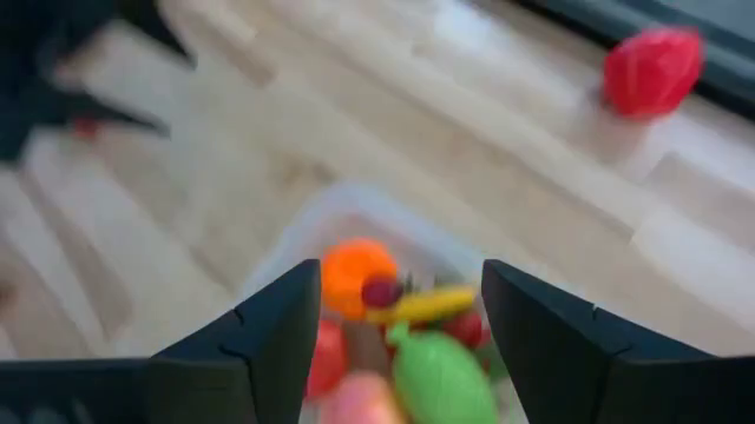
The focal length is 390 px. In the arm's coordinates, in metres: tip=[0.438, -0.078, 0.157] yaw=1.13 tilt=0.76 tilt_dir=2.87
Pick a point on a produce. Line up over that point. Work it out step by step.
Produce: pixel (406, 342)
Where the gripper would land: (430, 323)
Gap right in the picture ≈ -0.014 m
Gap up in the picture ≈ -0.011 m
Picture right, in the arm's axes = (cos(yaw), sin(yaw)) = (cos(1.13), sin(1.13)) = (0.427, 0.904)
Picture up, in the arm's axes = (-sin(yaw), cos(yaw)) = (-0.904, 0.427)
Move = gap right * picture right + gap up * picture up = -0.014 * (0.427, 0.904) + (-0.011) * (-0.904, 0.427) = (0.004, -0.017) m
Goal = tip + move = (0.438, -0.078) + (0.004, -0.017) = (0.442, -0.095) m
Length of the move = sqrt(0.004^2 + (-0.017)^2) = 0.017 m
Lined up before the move (within 0.02 m)? 0.017 < 0.02, so yes
